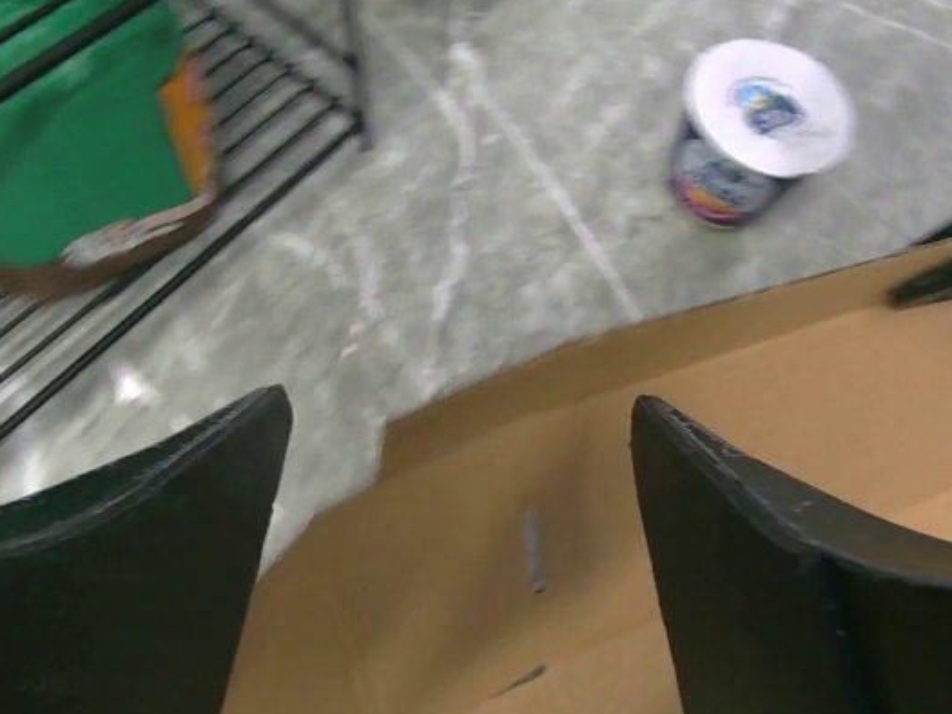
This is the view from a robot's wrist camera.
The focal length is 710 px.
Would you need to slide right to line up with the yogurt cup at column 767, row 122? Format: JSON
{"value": true}
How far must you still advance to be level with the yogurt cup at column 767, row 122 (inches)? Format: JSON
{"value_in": 7.0}
